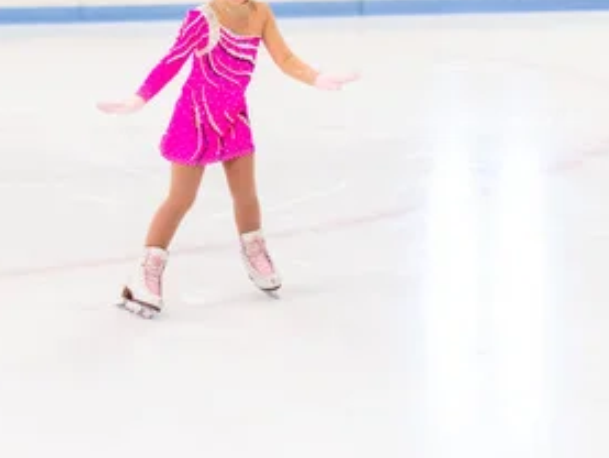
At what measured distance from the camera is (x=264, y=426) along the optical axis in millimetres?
2320

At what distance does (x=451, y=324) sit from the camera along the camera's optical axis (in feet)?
9.31

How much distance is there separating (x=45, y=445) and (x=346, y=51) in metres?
5.33

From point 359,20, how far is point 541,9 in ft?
3.42

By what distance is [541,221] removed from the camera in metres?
3.68

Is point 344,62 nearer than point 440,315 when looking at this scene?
No

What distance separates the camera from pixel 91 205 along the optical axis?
405 cm

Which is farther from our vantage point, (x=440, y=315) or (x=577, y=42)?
(x=577, y=42)

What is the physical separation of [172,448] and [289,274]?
1.10 metres

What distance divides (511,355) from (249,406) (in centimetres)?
48

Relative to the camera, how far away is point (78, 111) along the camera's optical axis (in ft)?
18.9

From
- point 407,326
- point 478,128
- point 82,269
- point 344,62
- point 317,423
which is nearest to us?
point 317,423

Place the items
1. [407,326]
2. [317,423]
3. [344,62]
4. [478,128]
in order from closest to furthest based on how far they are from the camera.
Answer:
1. [317,423]
2. [407,326]
3. [478,128]
4. [344,62]

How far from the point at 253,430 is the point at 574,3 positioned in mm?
7125

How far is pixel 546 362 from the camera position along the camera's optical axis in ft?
8.57

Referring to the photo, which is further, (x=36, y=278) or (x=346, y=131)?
(x=346, y=131)

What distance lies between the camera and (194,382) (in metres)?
2.54

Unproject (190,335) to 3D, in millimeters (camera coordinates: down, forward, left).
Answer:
(189, 2837, 203)

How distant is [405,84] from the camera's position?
6166mm

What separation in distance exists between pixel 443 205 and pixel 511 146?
2.94ft

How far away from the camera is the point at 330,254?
344 cm

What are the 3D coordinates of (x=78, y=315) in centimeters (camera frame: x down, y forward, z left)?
(16, 297, 42)

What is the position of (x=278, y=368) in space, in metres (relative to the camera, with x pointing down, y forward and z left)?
(0.23, 2.62, 0.04)
